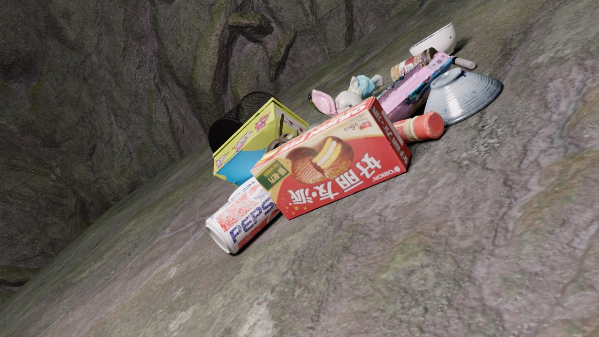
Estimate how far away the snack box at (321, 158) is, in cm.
69.0
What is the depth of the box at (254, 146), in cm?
99.9
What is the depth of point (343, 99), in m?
1.01
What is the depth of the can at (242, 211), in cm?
78.1
